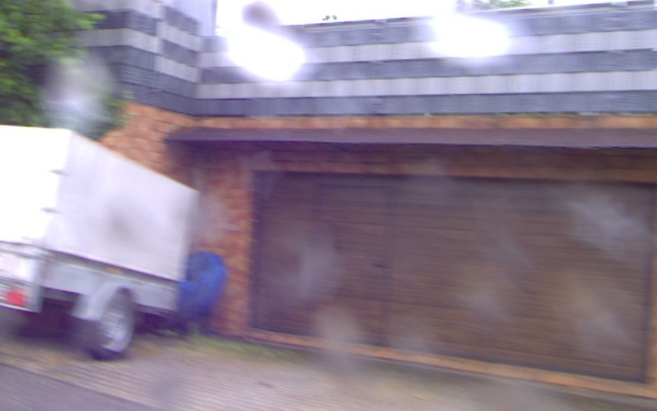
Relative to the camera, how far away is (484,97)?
9.23m

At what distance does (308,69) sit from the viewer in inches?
380

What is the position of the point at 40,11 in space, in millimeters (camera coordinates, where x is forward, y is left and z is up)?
(7277, 2830, 1843)

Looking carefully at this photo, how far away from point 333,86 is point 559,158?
2693mm

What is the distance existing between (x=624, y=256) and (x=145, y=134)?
5.38 meters

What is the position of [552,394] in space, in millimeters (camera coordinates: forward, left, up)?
(7906, -2129, -1759)

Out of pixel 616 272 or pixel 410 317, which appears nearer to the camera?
pixel 616 272

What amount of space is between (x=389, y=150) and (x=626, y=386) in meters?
3.39

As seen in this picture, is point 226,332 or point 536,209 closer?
point 536,209

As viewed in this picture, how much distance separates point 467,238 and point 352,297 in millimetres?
1549

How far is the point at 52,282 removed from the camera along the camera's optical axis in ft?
18.1

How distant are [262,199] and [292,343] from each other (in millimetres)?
1852

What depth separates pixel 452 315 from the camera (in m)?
9.19

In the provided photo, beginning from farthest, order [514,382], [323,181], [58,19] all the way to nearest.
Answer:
1. [323,181]
2. [514,382]
3. [58,19]

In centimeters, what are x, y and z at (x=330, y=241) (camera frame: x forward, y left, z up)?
(974, 1, -43)

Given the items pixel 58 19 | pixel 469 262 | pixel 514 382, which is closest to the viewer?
pixel 58 19

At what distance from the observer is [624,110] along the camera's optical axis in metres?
8.43

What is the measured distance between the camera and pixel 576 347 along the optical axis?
8.73 metres

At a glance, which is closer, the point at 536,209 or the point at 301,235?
the point at 536,209

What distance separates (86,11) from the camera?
886cm

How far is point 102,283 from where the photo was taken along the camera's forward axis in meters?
6.09

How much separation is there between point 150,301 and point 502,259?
415cm

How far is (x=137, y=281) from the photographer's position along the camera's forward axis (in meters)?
6.58
